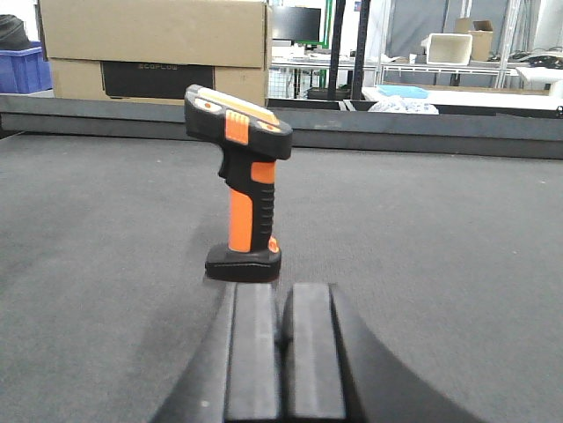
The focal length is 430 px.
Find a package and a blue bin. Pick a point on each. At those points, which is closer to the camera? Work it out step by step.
Package: pixel (124, 50), depth ~ 97.9 cm
Blue bin: pixel (24, 70), depth ~ 175.9 cm
Comparison: 97.9 < 175.9
Closer to the camera: package
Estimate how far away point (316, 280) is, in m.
0.446
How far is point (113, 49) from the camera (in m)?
0.979
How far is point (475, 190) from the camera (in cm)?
73.4
